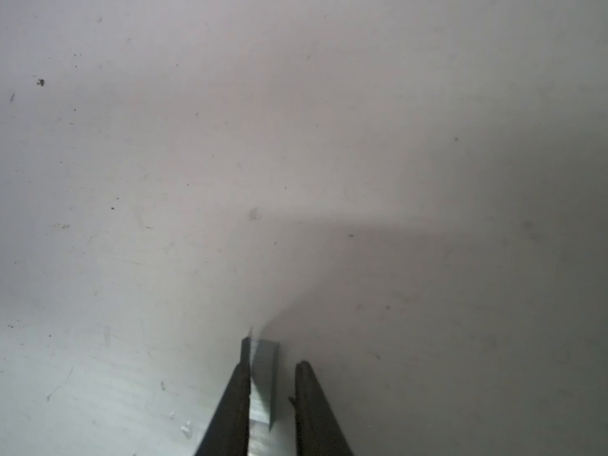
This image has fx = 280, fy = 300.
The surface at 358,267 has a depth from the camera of 10 cm.
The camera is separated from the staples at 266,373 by 10 cm.
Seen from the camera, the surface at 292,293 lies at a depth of 10 cm.
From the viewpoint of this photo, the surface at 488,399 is 9 cm away.
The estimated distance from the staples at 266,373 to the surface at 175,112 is 11 cm.
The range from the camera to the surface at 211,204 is 11 cm.
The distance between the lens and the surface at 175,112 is 12 cm.
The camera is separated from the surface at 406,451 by 9 cm.
